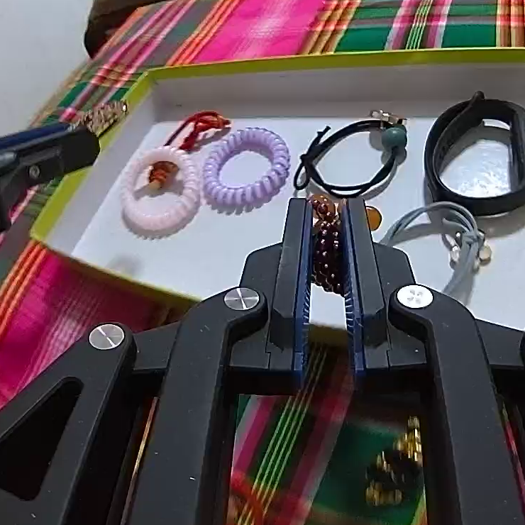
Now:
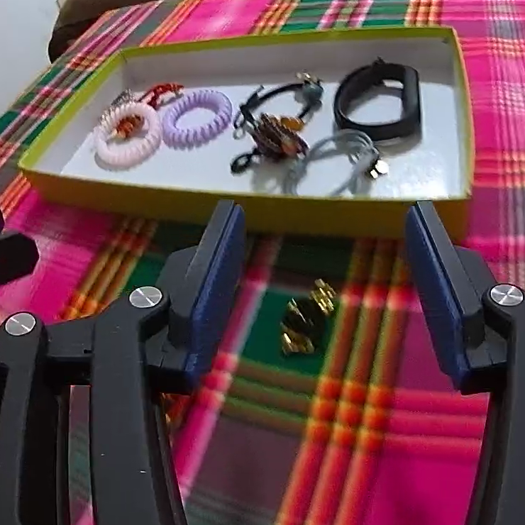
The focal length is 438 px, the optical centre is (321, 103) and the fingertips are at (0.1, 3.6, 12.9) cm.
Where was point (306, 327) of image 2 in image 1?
[395, 480]
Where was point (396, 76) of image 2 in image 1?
[502, 117]
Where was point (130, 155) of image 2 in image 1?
[165, 217]
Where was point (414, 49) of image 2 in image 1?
[522, 77]
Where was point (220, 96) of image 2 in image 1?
[274, 138]
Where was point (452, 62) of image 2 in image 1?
out of view
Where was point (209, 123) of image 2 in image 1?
[261, 180]
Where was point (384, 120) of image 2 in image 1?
[493, 192]
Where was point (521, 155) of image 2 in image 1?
out of view
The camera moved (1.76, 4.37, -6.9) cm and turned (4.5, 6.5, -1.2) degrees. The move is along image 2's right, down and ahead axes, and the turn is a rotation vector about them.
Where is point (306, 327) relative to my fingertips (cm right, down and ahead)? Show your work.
Same point in image 1: (395, 480)
Lens distortion: too large to triangulate
Estimated depth ≈ 16.4 cm
Right of the camera ≈ -0.6 cm
Down from the camera ≈ 9.3 cm
From the fingertips = (right, down, depth) − fingertips = (-0.6, 9.3, 16.4) − (0.1, 3.6, 12.9) = (-0.7, 5.7, 3.5) cm
Would closing now pinch that exact spot? no
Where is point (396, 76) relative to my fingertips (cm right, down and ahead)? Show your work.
Same point in image 1: (502, 117)
Lens distortion: significant, but it mostly cancels in the depth
With the camera's turn undone = (502, 117) rotated by (-4.5, -6.5, 1.2) degrees = (446, 154)
Shift in y = 154 − 76 = 78 px
Pixels from centre = 154 − 103 = 51 px
Depth = (focal length × move down − pixels from centre × move ahead) ÷ shift = (438 × 4.37 − 51 × (-6.9)) ÷ 78 = (1914.06 − (-351.9)) ÷ 78 = 2265.96 ÷ 78 = 29.1 cm
Right of the camera = (x − centre x) × depth ÷ focal length = (396 − 321) × 29.1 ÷ 438 = 5.0 cm
Down from the camera = (y − centre y) × depth ÷ focal length = (76 − 103) × 29.1 ÷ 438 = -1.8 cm
From the fingertips = (right, down, depth) − fingertips = (5.0, -1.8, 29.1) − (0.1, 3.6, 12.9) = (4.9, -5.4, 16.2) cm
Would closing now pinch that exact spot? no
